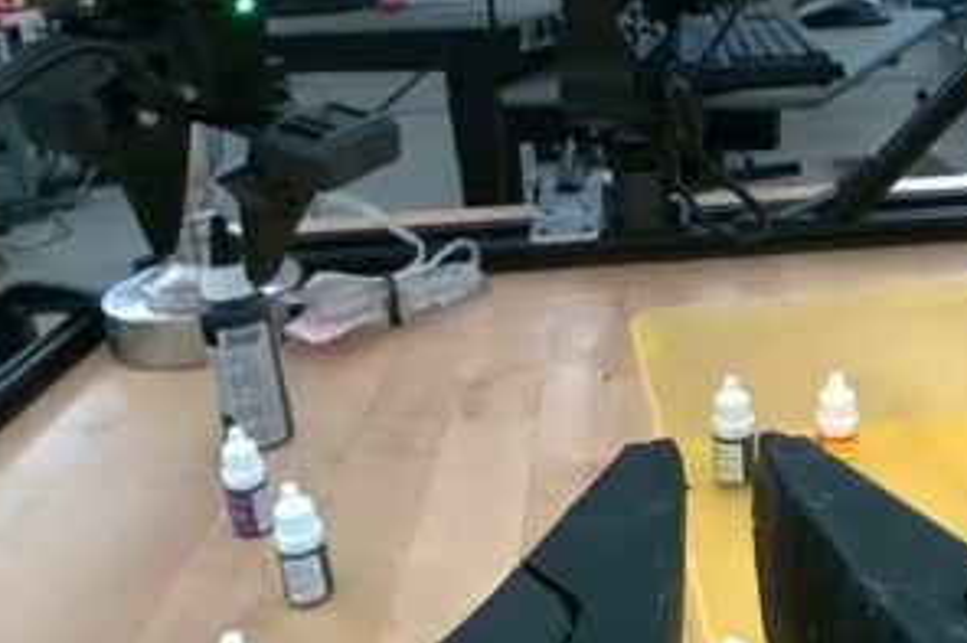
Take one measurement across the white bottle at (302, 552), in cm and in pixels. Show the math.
Physical span ≈ 4.8 cm
Edge pixels: (291, 483), (311, 605)
Apparent span = √((311 - 291)² + (605 - 483)²) = 124 px
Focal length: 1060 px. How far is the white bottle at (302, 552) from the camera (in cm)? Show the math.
Depth = focal length × physical span / apparent span = 1060 × 4.8 / 124 = 41.0 cm
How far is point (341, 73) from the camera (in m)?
1.140
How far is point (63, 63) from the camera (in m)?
0.404
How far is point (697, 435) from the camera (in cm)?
51.8
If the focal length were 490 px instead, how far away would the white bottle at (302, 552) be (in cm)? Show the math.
Depth = focal length × physical span / apparent span = 490 × 4.8 / 124 = 19.0 cm
